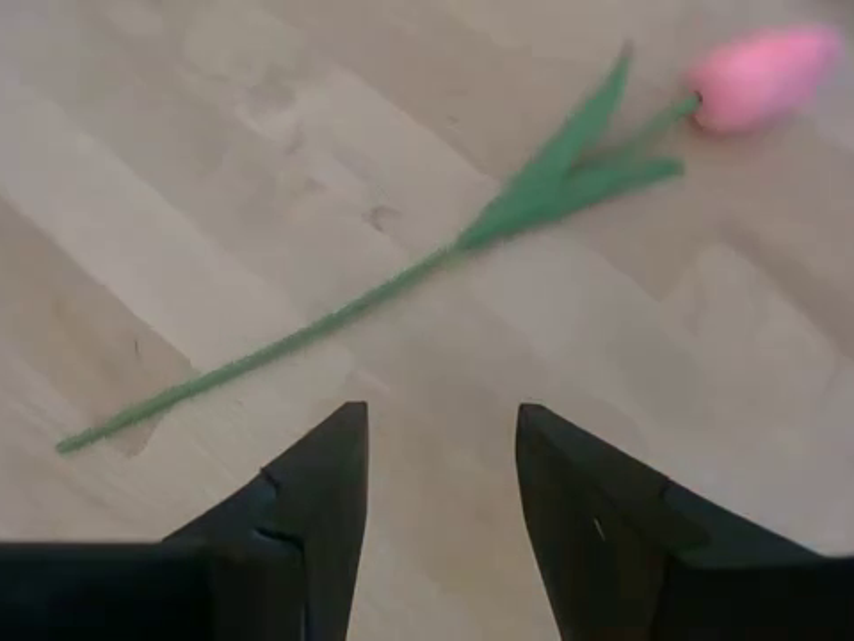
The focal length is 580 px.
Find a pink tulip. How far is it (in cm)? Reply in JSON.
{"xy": [755, 79], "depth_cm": 21.3}
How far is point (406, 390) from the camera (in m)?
0.236
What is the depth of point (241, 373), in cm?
24.3
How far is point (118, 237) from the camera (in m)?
0.255
